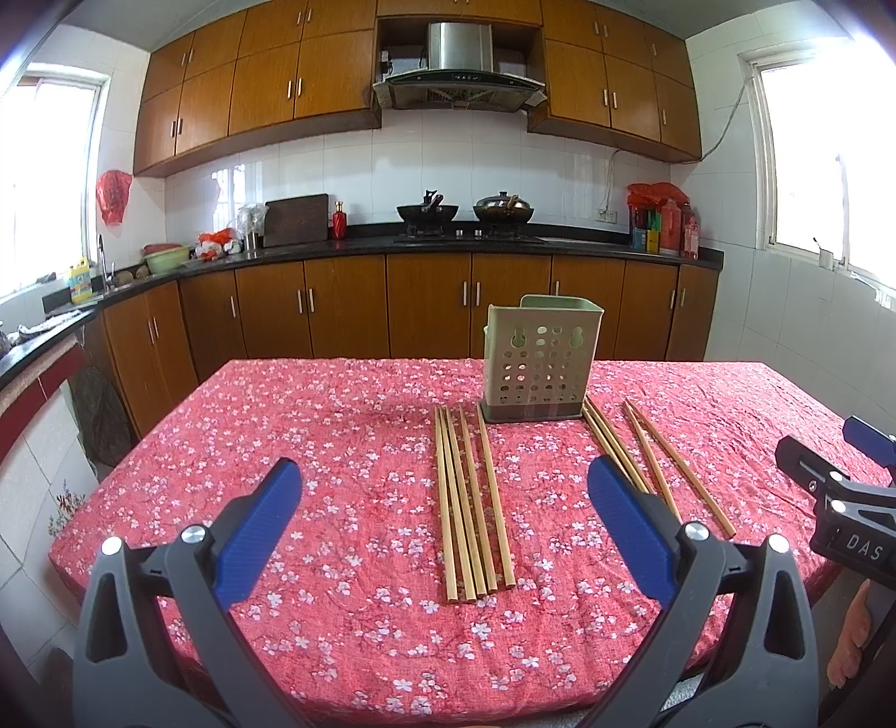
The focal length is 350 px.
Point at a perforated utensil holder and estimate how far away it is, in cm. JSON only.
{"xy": [539, 342], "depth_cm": 38.5}
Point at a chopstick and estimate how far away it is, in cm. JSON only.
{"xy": [465, 430], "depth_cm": 39.9}
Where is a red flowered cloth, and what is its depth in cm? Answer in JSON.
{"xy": [346, 615], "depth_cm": 18.6}
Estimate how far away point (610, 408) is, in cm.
45.3
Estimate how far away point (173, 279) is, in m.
1.378
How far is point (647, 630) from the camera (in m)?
0.158
